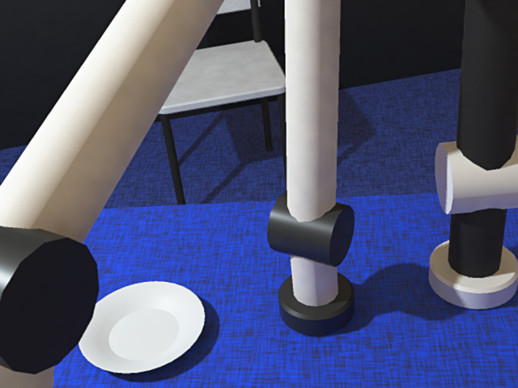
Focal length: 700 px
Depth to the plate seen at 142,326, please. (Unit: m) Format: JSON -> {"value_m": 0.93}
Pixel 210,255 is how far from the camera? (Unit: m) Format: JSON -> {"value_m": 1.05}
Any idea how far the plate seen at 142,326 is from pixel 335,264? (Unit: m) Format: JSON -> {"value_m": 0.28}
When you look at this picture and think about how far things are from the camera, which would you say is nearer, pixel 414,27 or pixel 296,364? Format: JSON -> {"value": "pixel 296,364"}
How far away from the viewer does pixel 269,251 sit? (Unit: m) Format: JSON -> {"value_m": 1.04}
